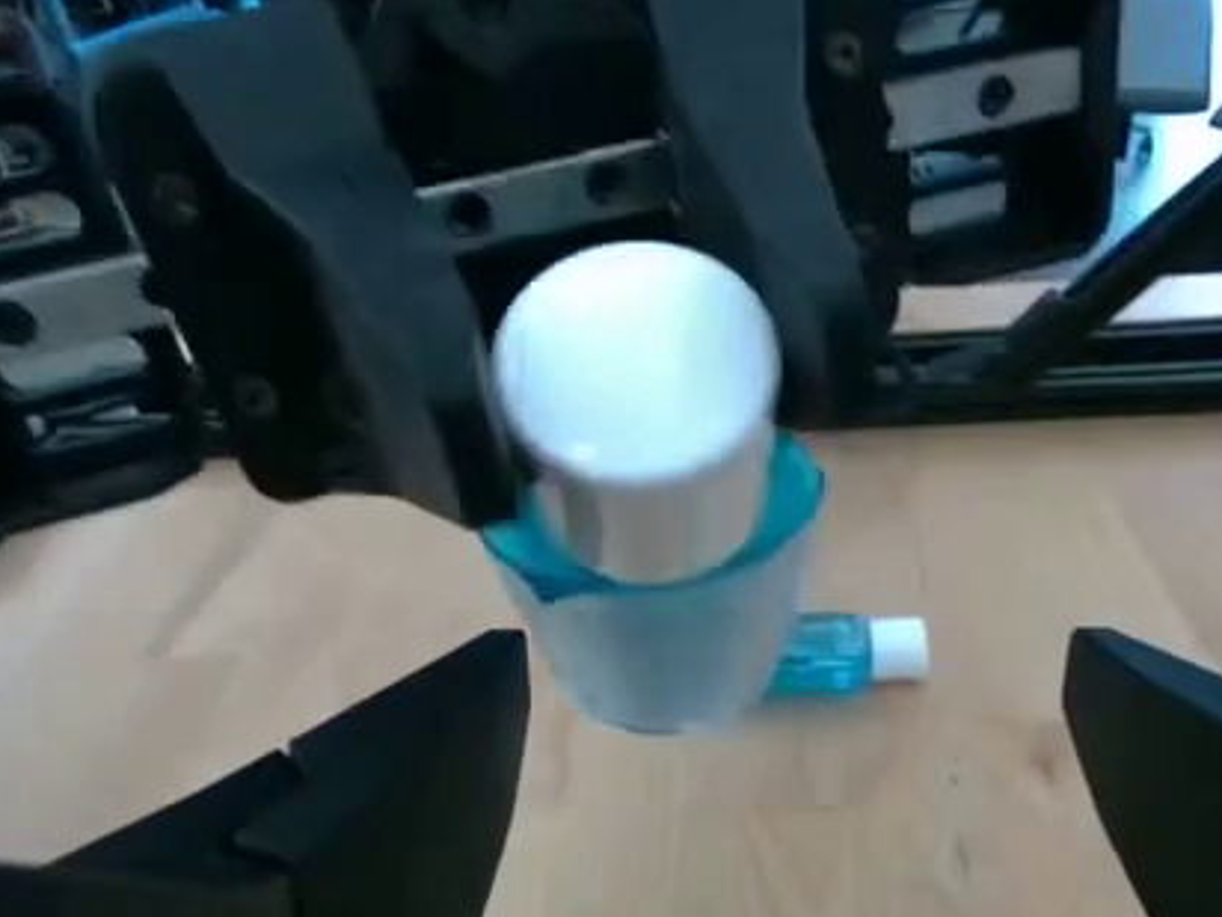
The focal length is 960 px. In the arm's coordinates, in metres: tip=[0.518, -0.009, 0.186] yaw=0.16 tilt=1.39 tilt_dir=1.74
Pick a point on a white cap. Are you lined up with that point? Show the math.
White cap: at (636, 514)
Spot straight below the gripper: (793, 660)
Gap right in the image ≈ -0.013 m
Gap up in the image ≈ -0.020 m (as if seen from straight overhead; perspective puts the point's pixel above the landing spot)
Image right, in the arm's axes = (cos(yaw), sin(yaw)) = (cos(0.16), sin(0.16)) = (0.987, 0.159)
Image up, in the arm's axes = (-sin(yaw), cos(yaw)) = (-0.159, 0.987)
Move = gap right × image right + gap up × image up = -0.013 × (0.987, 0.159) + (-0.020) × (-0.159, 0.987) = (-0.010, -0.022) m
Goal = tip + move = (0.518, -0.009) + (-0.010, -0.022) = (0.508, -0.031) m
Length of the move = √((-0.010)² + (-0.022)²) = 0.024 m
Lined up (within 0.02 m)? 0.024 ≥ 0.02, so no
